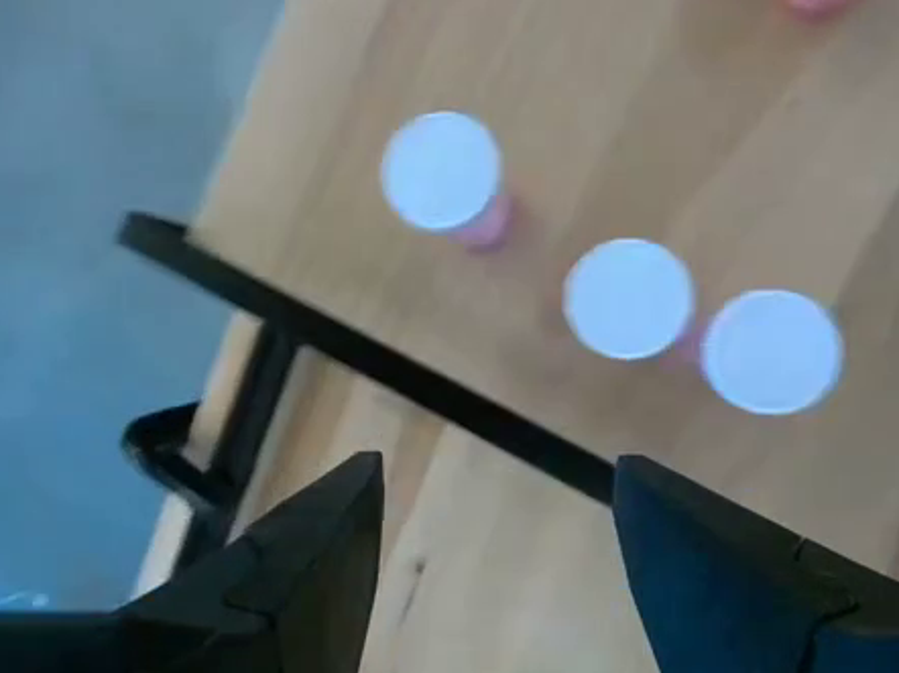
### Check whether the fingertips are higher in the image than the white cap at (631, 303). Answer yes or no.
No.

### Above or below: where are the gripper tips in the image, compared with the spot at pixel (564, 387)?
Below.

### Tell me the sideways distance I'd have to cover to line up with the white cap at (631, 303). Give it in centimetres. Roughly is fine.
Right by 3 centimeters.

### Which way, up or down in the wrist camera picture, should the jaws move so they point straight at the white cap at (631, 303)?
Up.

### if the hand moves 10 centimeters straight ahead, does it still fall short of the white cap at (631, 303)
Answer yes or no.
No.

